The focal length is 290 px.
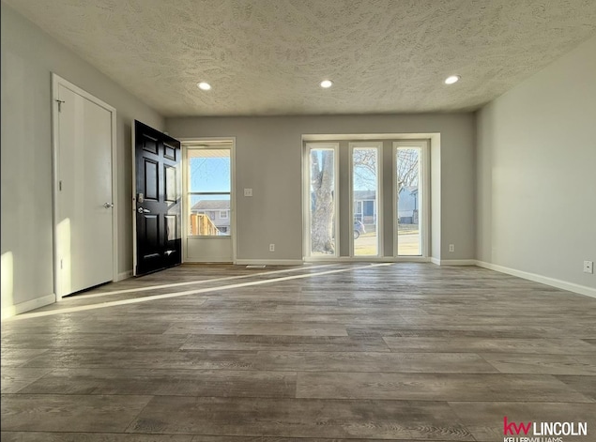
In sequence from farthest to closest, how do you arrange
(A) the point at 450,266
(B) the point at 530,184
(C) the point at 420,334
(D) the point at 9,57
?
1. (A) the point at 450,266
2. (B) the point at 530,184
3. (D) the point at 9,57
4. (C) the point at 420,334

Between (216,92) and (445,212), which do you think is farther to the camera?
(445,212)

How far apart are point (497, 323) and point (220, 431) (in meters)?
1.97

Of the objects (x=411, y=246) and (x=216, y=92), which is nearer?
(x=216, y=92)

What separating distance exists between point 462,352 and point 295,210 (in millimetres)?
3399

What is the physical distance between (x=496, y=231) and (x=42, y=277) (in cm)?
531

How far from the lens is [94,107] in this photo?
3238 millimetres

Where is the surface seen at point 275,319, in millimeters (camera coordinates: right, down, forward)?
(-167, 728, 2153)

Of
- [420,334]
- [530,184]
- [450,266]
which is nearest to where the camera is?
[420,334]

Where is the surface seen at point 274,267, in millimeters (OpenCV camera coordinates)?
(-362, 721, 4479)

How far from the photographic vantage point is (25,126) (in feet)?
7.94

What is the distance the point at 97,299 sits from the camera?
2751mm

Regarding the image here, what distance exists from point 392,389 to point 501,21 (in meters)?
3.03

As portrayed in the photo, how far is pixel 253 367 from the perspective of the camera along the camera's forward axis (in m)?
1.47

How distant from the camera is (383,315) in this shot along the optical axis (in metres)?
2.22

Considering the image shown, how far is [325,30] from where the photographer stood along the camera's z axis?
261 cm

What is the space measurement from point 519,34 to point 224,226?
4.38 metres

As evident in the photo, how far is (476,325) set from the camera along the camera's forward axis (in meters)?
2.03

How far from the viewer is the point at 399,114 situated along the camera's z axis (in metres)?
4.67

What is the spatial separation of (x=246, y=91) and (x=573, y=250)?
4082 mm

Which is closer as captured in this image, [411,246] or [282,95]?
[282,95]

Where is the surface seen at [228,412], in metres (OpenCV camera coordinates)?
(-0.27, 0.75, 1.14)

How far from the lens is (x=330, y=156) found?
16.8 ft
